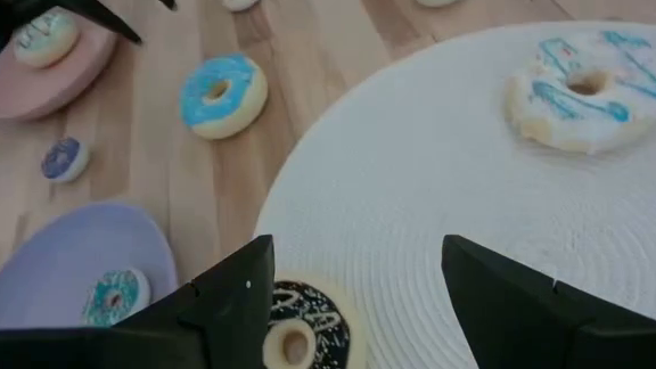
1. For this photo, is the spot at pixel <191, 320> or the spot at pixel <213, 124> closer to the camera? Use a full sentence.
Weighing the spot at pixel <191, 320> against the spot at pixel <213, 124> for camera distance, the nearer is the spot at pixel <191, 320>.
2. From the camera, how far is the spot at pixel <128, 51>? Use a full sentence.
From the viewpoint of this photo, the spot at pixel <128, 51> is 44.7 cm away.
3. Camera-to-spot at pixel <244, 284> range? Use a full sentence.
Seen from the camera, the spot at pixel <244, 284> lies at a depth of 7.7 cm.
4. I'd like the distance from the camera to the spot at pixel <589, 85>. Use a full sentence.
The spot at pixel <589, 85> lies at roughly 22.4 cm from the camera.
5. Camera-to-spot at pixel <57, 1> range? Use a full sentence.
The range from the camera to the spot at pixel <57, 1> is 21.9 cm.
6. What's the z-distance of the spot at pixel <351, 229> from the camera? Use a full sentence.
From the lens, the spot at pixel <351, 229> is about 25.1 cm away.
